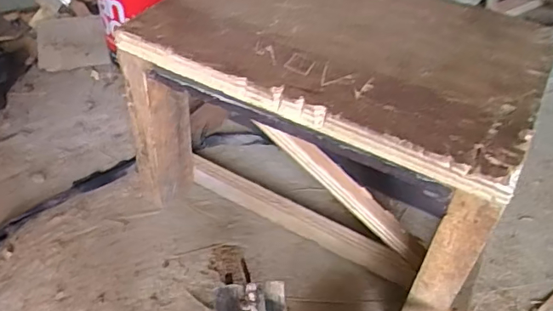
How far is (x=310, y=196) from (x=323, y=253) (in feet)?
0.255

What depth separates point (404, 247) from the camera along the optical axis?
46.1 cm

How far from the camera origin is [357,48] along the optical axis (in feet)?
1.328

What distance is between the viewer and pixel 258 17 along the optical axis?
429 millimetres

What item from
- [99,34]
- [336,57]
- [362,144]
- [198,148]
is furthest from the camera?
[99,34]

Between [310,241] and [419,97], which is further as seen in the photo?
[310,241]

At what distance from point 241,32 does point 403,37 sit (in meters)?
0.137

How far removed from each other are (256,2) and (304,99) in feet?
0.468

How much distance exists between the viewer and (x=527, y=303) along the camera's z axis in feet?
1.618

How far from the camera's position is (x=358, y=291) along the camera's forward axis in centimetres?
49.3

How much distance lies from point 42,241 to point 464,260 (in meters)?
0.403

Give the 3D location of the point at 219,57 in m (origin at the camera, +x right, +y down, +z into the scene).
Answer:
(-0.044, -0.076, 0.386)

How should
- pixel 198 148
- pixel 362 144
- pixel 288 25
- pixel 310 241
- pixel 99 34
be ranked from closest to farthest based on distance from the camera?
pixel 362 144 → pixel 288 25 → pixel 310 241 → pixel 198 148 → pixel 99 34

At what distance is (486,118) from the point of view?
347 millimetres

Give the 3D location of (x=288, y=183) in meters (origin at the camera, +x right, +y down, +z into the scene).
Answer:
(0.015, 0.033, 0.588)

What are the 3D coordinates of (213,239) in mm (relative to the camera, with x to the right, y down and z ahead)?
(-66, 88, 524)

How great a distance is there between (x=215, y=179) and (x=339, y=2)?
23.6 centimetres

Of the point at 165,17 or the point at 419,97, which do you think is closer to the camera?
the point at 419,97

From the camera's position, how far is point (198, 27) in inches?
16.63

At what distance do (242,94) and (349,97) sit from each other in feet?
0.263

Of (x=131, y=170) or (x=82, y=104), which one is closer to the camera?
(x=131, y=170)

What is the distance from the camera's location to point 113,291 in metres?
0.475

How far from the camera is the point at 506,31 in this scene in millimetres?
441
